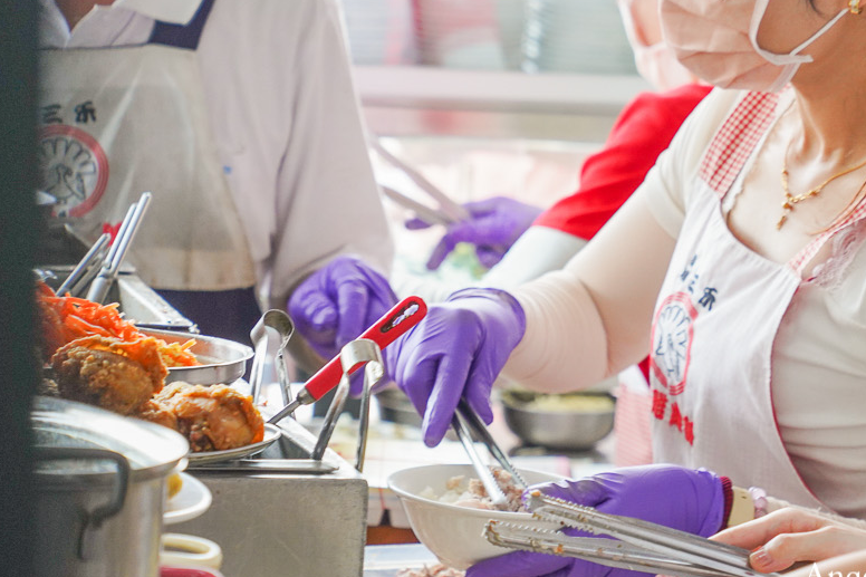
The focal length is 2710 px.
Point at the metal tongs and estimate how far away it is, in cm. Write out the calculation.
Position in the image: (621, 541)
Opposite edges: (487, 523), (772, 576)
Size in pixels = √((772 − 487)² + (576 − 523)²) = 290 px
True size ≈ 19.8 cm
Depth = focal length × true size ÷ size in pixels = 2710 × 19.8 ÷ 290 = 185.0 cm
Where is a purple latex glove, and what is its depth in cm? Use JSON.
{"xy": [623, 499], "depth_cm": 203.7}
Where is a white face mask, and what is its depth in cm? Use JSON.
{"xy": [729, 17], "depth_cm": 212.5}
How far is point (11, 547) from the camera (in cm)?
92.5
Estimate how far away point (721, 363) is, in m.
2.18
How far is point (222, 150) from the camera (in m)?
2.91
